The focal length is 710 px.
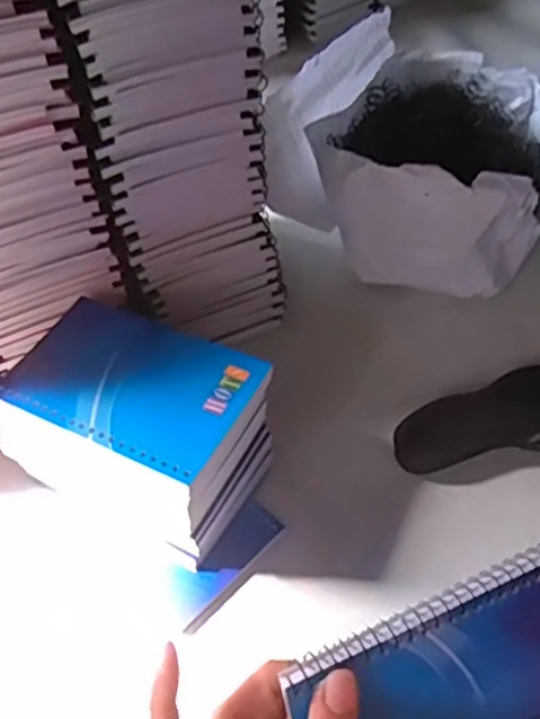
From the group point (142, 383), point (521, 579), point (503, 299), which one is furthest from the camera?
point (503, 299)

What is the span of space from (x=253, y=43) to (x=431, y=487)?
0.268 m

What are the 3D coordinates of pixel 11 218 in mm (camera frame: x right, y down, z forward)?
(-136, -75, 372)

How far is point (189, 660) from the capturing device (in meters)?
0.369

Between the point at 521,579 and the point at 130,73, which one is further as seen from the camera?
the point at 130,73

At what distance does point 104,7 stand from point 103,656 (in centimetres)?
32.3

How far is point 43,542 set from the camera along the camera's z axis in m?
0.421

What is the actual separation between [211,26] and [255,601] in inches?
11.69

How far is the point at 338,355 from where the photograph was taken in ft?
1.720

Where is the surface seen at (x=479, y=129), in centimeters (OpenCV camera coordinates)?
(16.4, -18.0, 54.2)

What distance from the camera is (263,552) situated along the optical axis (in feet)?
1.319

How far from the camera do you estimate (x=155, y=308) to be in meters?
0.457

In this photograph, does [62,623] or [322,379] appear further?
[322,379]

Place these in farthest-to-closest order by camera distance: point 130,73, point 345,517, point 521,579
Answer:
point 345,517, point 130,73, point 521,579

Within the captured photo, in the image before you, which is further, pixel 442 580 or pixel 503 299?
pixel 503 299

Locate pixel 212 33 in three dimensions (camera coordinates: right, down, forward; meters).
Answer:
(-0.028, -0.161, 0.340)

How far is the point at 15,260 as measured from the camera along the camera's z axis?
1.291ft

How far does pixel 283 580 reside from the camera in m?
0.393

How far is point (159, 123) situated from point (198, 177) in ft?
0.145

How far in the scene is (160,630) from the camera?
38.2 centimetres

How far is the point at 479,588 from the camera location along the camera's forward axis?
30.3 cm

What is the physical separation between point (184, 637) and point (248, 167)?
0.260 meters

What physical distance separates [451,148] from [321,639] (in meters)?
0.348
